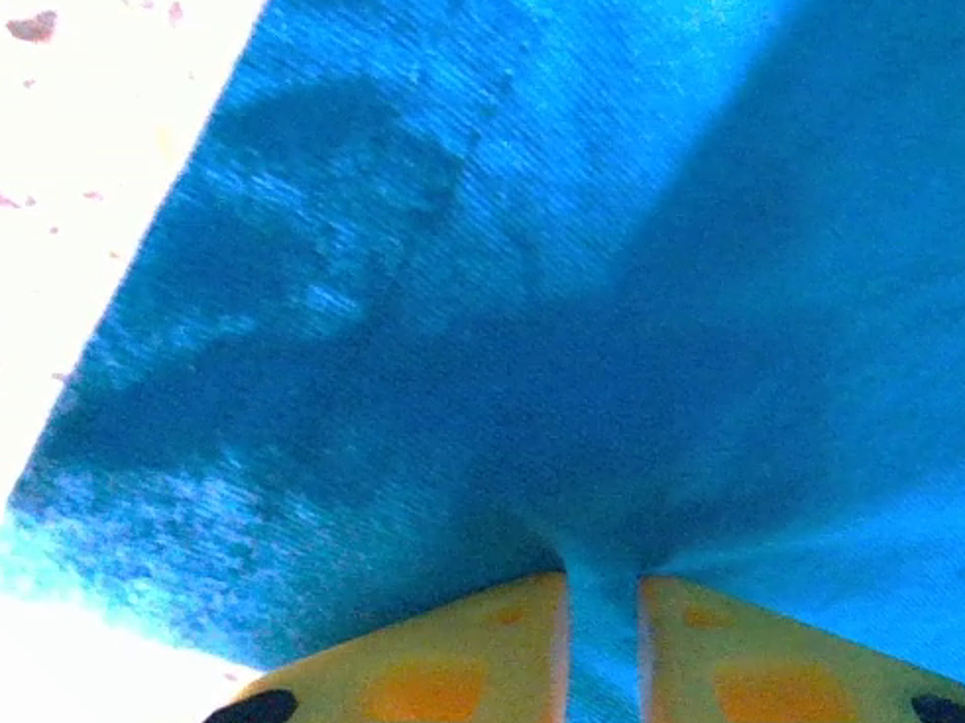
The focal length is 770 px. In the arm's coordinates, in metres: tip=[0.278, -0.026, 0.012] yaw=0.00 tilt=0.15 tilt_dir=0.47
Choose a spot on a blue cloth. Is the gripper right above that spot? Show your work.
Blue cloth: pixel (604, 619)
Where the gripper would land: (598, 605)
Gap right in the picture ≈ 0.000 m
Gap up in the picture ≈ -0.003 m
Picture right, in the arm's axes = (cos(yaw), sin(yaw)) = (cos(0.00), sin(0.00)) = (1.000, 0.000)
Picture up, in the arm's axes = (-sin(yaw), cos(yaw)) = (0.000, 1.000)
Move = gap right * picture right + gap up * picture up = 0.000 * (1.000, 0.000) + (-0.003) * (0.000, 1.000) = (0.000, -0.003) m
New position = tip + move = (0.278, -0.026) + (0.000, -0.003) = (0.278, -0.029) m
Distance to move = sqrt(0.000^2 + (-0.003)^2) = 0.003 m
Lined up (within 0.02 m)? 0.003 < 0.02, so yes
